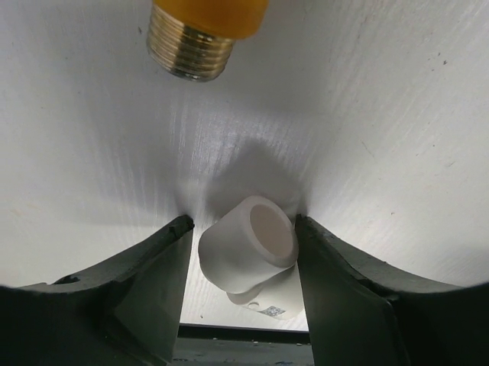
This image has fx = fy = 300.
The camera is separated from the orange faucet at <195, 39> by 6.4 cm.
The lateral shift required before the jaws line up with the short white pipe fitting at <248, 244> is 0.3 cm to the right.
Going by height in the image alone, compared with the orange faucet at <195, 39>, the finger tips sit lower.
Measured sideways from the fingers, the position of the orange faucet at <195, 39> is 0.9 cm to the left.
